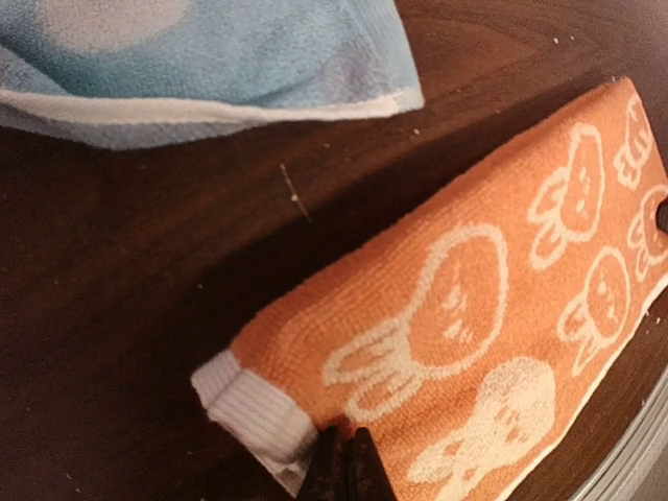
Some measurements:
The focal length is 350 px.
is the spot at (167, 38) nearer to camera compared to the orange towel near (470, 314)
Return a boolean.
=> true
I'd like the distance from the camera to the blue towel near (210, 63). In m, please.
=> Looks like 0.079m.
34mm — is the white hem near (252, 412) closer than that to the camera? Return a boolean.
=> false
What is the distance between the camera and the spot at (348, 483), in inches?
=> The spot at (348, 483) sits about 2.7in away.
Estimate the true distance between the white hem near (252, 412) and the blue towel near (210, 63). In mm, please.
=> My estimate is 89mm.
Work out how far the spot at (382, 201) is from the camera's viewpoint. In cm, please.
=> Approximately 10.4cm.
